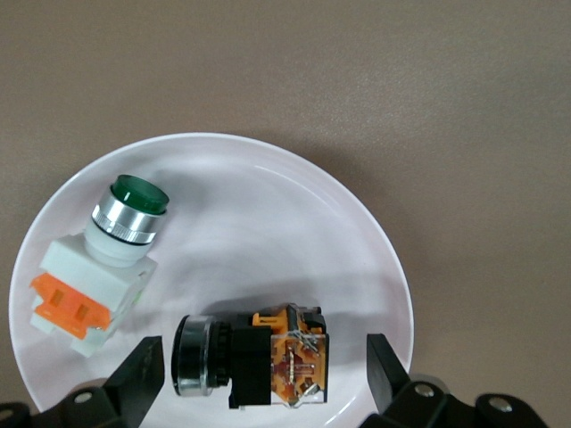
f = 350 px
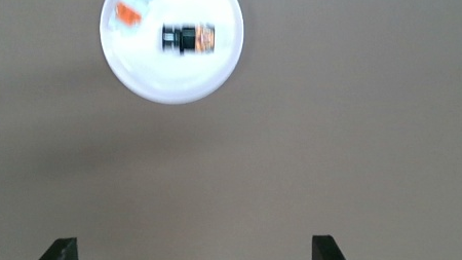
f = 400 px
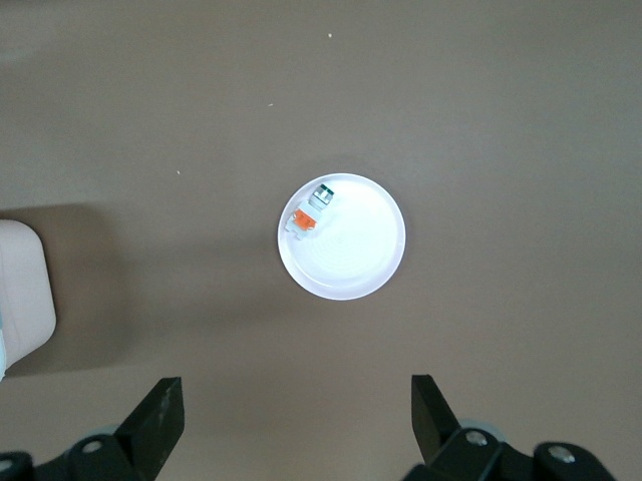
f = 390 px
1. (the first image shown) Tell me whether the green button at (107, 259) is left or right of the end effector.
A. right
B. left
B
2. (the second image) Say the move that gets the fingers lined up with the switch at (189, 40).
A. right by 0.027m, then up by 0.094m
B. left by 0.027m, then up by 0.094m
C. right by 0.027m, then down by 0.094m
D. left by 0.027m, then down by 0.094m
B
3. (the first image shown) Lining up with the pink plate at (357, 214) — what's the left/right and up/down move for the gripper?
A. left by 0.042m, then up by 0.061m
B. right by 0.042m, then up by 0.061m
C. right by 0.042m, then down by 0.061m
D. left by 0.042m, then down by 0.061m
B
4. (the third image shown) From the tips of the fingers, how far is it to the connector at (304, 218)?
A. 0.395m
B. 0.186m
A
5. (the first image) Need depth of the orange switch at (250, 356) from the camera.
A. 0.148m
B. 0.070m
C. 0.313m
A
